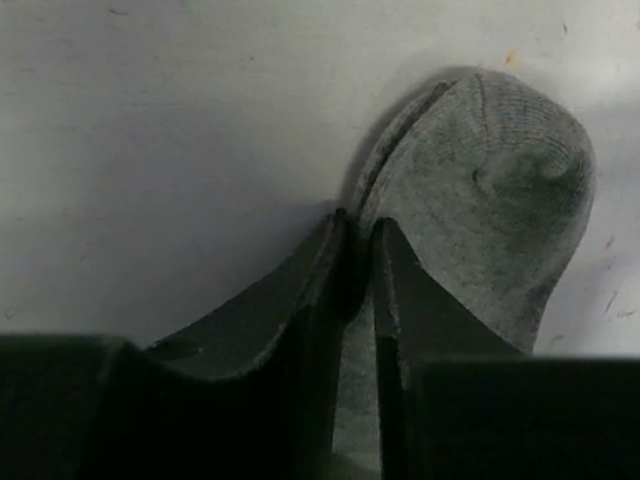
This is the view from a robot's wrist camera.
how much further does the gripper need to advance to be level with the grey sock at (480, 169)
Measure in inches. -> Approx. 1.0 in
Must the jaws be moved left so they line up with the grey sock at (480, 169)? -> No
